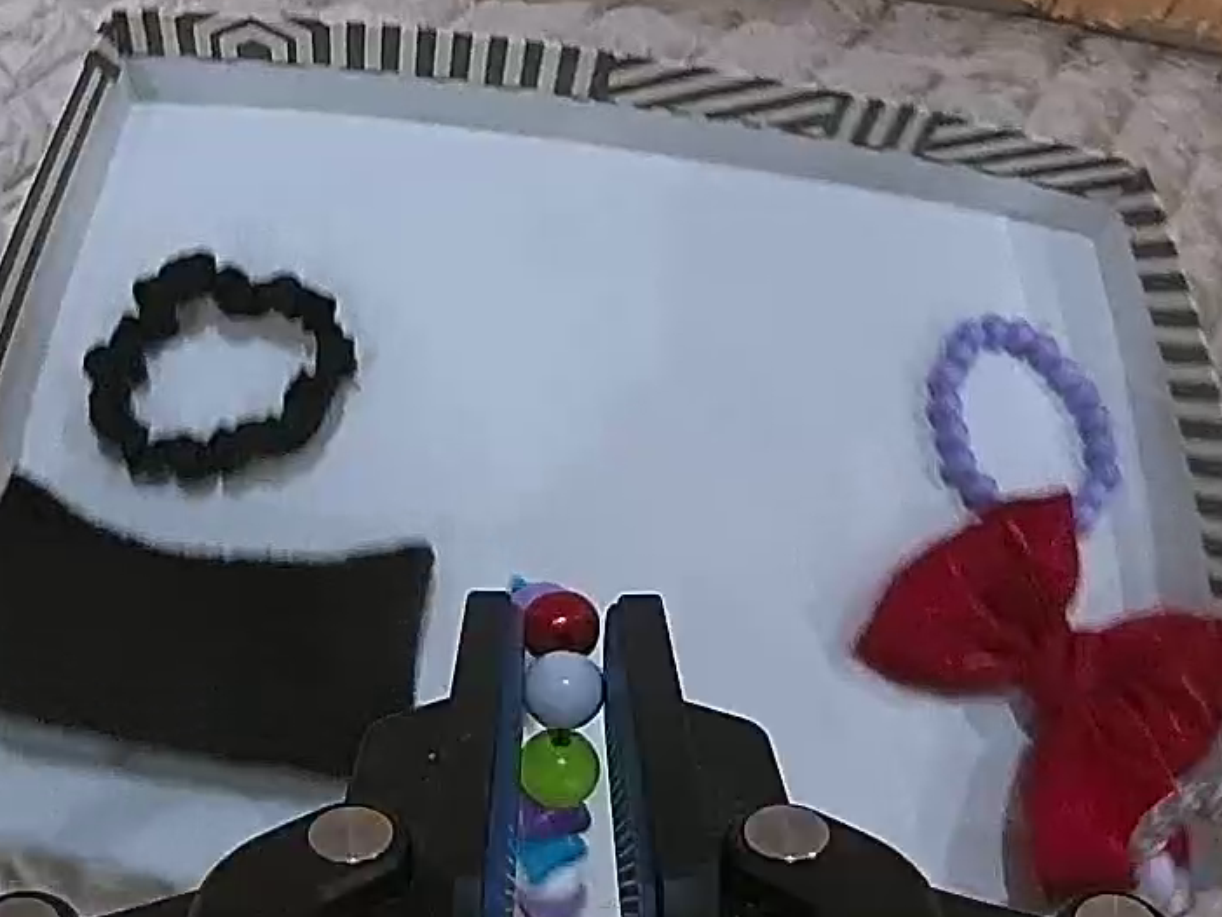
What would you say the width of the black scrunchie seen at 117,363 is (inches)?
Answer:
Roughly 2.6 inches.
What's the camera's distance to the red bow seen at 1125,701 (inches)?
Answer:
Roughly 9.2 inches.
